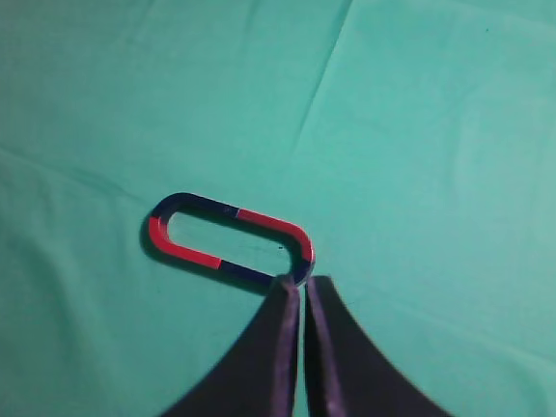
The gap from the gripper tips to the cloth near column 329, row 69 is around forty-four centimetres.
Straight-line range from the fingertips to the magnet near column 297, row 243: thirty-seven centimetres.
